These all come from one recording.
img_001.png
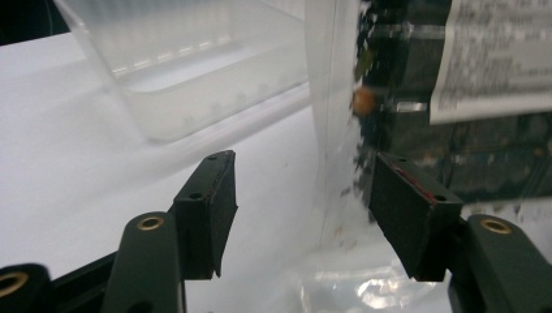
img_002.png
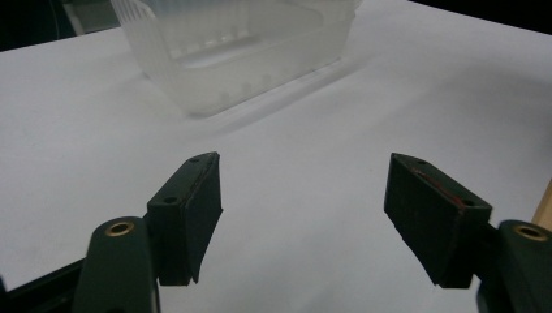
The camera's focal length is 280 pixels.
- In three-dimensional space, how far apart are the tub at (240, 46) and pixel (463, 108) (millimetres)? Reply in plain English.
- A straight line from the tub at (240, 46) to pixel (463, 108) would be 269 mm long.
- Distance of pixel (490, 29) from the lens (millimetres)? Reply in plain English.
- Seen from the camera, pixel (490, 29) lies at a depth of 452 mm.
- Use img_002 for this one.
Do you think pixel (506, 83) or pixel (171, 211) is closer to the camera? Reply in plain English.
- Comparing how far pixel (506, 83) and pixel (171, 211) are from the camera, the nearer is pixel (171, 211).
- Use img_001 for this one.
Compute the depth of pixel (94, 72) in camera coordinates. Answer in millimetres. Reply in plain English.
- The distance from the camera to pixel (94, 72) comes out to 292 mm.
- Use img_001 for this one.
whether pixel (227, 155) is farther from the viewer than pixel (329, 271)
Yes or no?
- no
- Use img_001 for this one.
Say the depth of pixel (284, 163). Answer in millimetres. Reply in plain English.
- By my estimate, pixel (284, 163) is 217 mm from the camera.
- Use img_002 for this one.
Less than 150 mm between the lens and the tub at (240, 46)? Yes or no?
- no
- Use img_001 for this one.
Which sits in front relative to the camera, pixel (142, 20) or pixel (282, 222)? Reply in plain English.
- Checking pixel (142, 20) against pixel (282, 222), the one with less depth is pixel (282, 222).
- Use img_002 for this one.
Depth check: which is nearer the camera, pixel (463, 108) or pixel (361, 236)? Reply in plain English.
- Out of pixel (463, 108) and pixel (361, 236), closest to the camera is pixel (361, 236).
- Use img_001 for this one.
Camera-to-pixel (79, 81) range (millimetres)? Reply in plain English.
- Pixel (79, 81) lies at roughly 280 mm from the camera.
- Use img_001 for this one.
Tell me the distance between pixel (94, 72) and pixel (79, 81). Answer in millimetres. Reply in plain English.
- The straight-line distance between pixel (94, 72) and pixel (79, 81) is 19 mm.
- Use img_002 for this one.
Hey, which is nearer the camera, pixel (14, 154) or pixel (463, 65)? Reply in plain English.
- In the depth comparison of pixel (14, 154) and pixel (463, 65), the closer one is pixel (14, 154).
